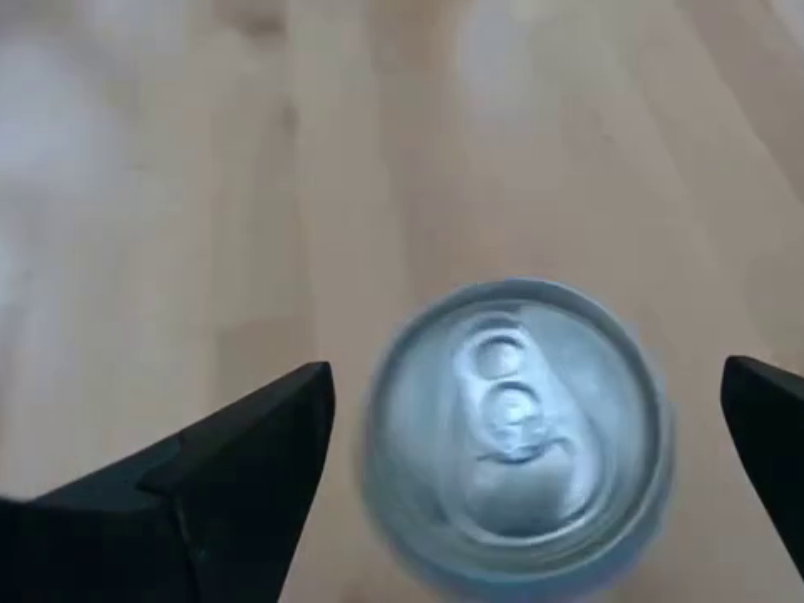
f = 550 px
Q1. I'd like the distance from the camera to the canned beverage. Roughly is fine.
A1. Roughly 10 centimetres from the viewpoint.

